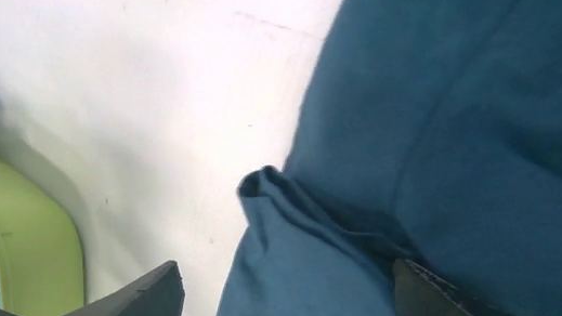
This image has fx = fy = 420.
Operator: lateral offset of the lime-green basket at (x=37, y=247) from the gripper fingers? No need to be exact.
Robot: 8 in left, approximately.
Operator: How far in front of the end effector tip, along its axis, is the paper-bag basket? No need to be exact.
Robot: I can't see the paper-bag basket here.
